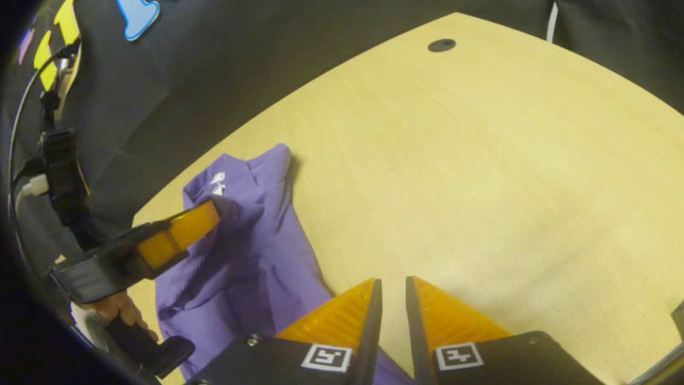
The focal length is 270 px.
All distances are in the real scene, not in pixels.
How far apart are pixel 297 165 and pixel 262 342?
331 mm

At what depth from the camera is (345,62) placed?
527 mm

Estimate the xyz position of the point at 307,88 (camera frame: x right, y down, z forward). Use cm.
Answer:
(-8.3, -25.2, 53.7)

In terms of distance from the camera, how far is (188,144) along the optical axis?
1.969 feet

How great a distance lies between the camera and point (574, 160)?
0.184 m

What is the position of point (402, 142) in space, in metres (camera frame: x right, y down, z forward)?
(0.073, -0.070, 0.315)

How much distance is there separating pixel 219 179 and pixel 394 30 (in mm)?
515

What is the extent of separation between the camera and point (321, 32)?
457 mm

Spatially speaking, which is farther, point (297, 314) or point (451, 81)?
point (451, 81)

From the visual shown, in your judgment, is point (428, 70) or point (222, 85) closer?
point (428, 70)

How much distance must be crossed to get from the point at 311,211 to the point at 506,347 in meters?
0.280

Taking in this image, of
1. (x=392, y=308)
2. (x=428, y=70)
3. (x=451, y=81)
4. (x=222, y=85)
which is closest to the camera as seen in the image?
(x=392, y=308)

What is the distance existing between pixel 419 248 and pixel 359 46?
50.2cm

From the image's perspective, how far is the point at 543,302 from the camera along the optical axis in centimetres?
14.9

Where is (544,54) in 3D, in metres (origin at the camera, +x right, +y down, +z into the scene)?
(0.307, -0.239, 0.268)

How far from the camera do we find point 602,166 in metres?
0.163

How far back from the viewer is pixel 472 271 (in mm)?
196

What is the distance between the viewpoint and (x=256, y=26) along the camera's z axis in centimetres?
41.2

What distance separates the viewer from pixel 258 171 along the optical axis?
1.324 ft

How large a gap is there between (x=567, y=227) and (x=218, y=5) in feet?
2.121

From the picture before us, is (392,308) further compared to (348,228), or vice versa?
(348,228)

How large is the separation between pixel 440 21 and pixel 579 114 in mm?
444

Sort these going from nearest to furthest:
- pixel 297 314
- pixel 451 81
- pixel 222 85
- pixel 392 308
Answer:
pixel 392 308 < pixel 297 314 < pixel 451 81 < pixel 222 85
